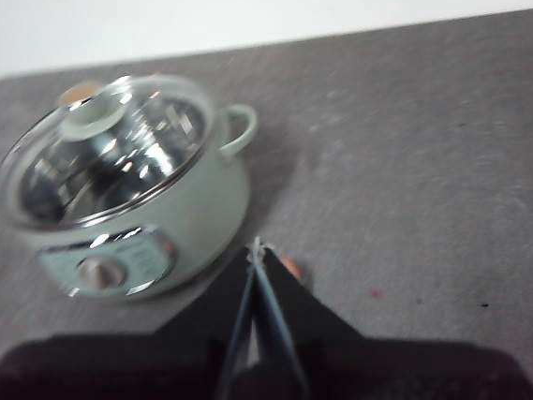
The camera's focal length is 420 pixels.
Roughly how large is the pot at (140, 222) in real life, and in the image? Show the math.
Actual span ≈ 22.5 cm
Edge pixels: (48, 273), (214, 100)
Span in pixels = √((214 - 48)² + (273 - 100)²) = 240 px
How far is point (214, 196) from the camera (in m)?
0.405
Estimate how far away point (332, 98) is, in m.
0.618
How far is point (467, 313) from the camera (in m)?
0.353
